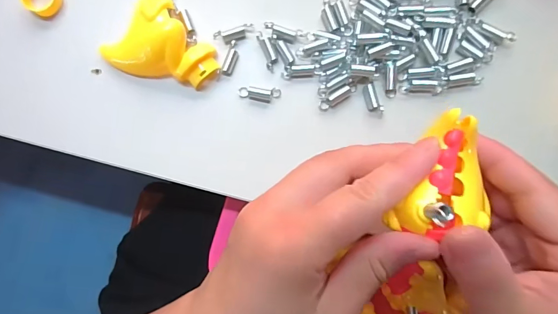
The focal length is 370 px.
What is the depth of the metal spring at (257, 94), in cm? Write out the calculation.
Edge pixels: (238, 93), (280, 96)
Real size ≈ 2.9 cm
Size in the image = √((280 - 238)² + (96 - 93)²) = 42 px
Distance = focal length × real size / size in the image = 370 × 2.9 / 42 = 25.5 cm
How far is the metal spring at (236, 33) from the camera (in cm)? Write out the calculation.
Edge pixels: (214, 39), (254, 28)
Real size ≈ 2.8 cm
Size in the image = √((254 - 214)² + (39 - 28)²) = 41 px
Distance = focal length × real size / size in the image = 370 × 2.8 / 41 = 25.3 cm
